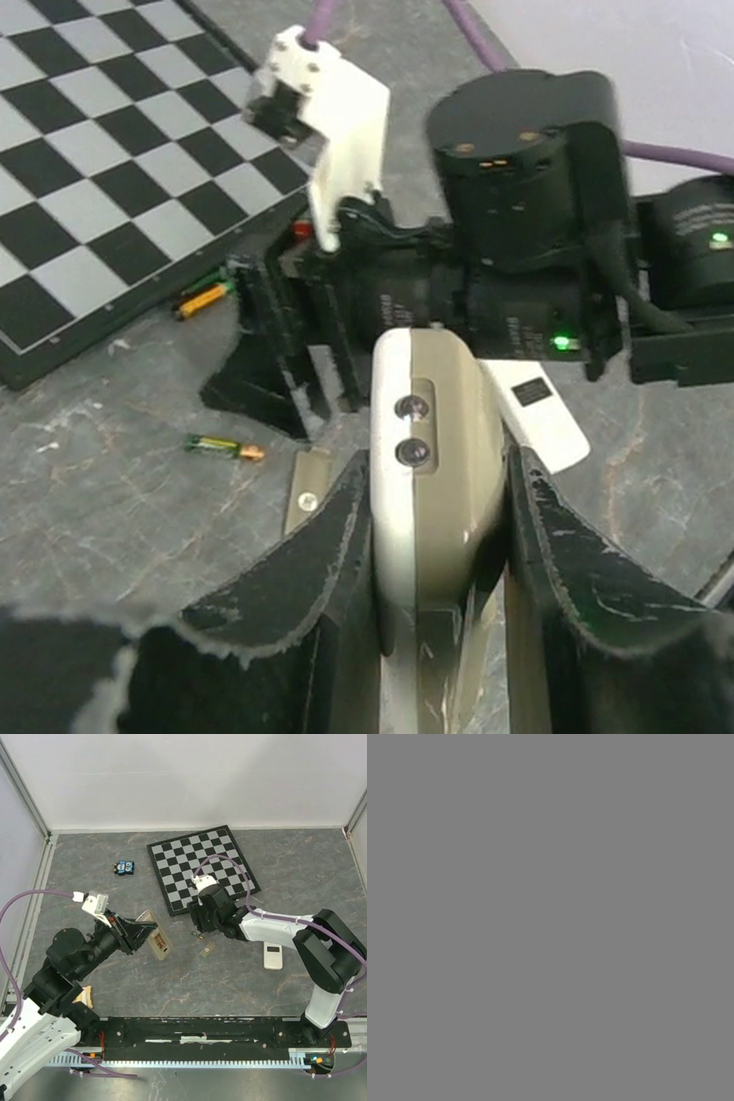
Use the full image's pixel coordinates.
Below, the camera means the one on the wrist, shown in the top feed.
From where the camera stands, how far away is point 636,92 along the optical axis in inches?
31.76

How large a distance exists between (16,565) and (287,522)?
133mm

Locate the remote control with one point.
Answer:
[438,388]

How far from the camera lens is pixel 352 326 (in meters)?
0.339

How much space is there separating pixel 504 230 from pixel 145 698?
0.252 metres

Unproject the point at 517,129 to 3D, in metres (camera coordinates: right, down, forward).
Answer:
(0.051, -0.081, 0.253)

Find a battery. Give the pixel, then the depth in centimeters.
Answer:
(225,448), 43.3 centimeters

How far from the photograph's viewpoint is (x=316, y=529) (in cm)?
10.5

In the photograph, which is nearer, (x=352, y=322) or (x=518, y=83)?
(x=518, y=83)

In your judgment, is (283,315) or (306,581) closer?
(306,581)

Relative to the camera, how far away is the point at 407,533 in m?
0.106

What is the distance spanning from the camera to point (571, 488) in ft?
1.779

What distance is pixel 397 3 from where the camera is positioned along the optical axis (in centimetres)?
79.9

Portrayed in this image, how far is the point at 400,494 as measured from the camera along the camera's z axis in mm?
109

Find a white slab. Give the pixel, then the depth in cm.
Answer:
[545, 418], 54.2 cm

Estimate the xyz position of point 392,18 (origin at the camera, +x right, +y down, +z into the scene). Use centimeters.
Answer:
(2.8, -35.6, 77.6)

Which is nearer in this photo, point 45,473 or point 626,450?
point 45,473

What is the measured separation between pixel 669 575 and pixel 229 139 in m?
0.447

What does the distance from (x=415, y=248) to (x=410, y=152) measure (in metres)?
0.365

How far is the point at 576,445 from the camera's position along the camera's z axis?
0.544 m
